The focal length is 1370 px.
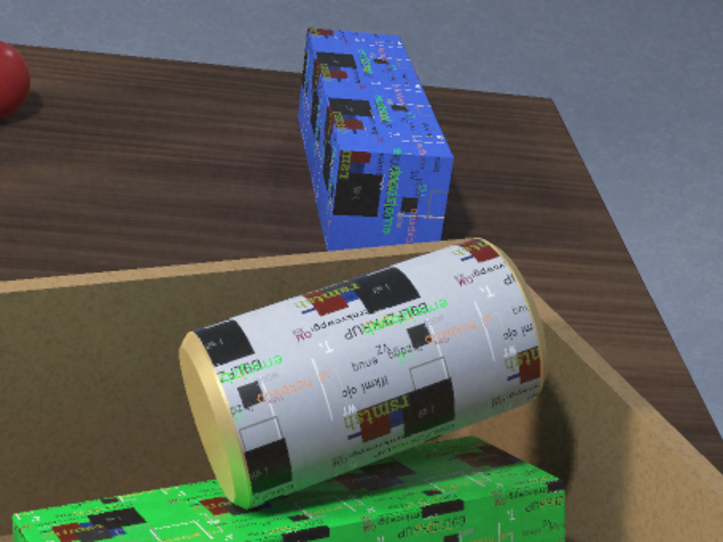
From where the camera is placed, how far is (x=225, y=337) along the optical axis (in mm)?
479

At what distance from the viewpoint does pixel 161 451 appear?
0.604m

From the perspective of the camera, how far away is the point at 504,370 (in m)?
0.491

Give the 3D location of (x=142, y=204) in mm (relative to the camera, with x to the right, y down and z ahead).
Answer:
(-140, -43, 891)

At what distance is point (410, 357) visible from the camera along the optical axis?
479 millimetres

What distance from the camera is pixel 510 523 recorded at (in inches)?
19.89

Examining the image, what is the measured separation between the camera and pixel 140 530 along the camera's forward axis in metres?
0.479

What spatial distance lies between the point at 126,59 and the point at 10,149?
0.674 feet

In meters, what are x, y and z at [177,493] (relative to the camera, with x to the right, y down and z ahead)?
(-0.068, 0.082, 0.516)

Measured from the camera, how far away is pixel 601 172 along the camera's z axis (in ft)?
9.215

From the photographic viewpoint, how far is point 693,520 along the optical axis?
48.5cm

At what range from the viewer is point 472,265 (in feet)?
1.635

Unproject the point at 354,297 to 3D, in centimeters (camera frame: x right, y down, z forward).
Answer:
(-0.2, 0.9, 48.9)
